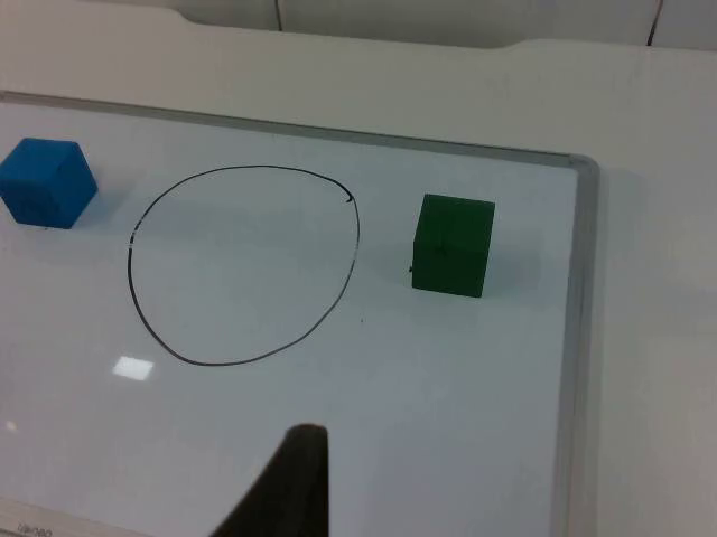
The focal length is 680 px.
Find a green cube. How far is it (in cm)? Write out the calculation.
Location: (450, 245)
Edges: (444, 292), (458, 198)
Span in the image = √((458 − 444)² + (292 − 198)²) = 95 px
Physical span ≈ 6.6 cm
Depth = focal length × physical span / span in the image = 680 × 6.6 / 95 = 47.2 cm
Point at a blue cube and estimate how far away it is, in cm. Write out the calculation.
Location: (45, 182)
Edges: (44, 226), (51, 140)
Span in the image = √((51 − 44)² + (226 − 140)²) = 86 px
Physical span ≈ 6.7 cm
Depth = focal length × physical span / span in the image = 680 × 6.7 / 86 = 53.0 cm
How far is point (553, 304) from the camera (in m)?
0.469
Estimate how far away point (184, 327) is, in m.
0.475
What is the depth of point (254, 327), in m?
0.471
